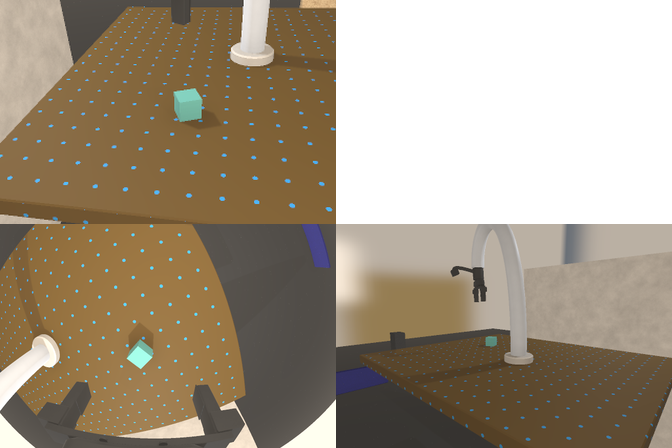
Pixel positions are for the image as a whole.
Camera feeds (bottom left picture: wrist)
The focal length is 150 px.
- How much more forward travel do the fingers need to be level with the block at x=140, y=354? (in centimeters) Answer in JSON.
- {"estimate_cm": 14.8}
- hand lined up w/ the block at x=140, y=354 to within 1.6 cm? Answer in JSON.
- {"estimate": false}
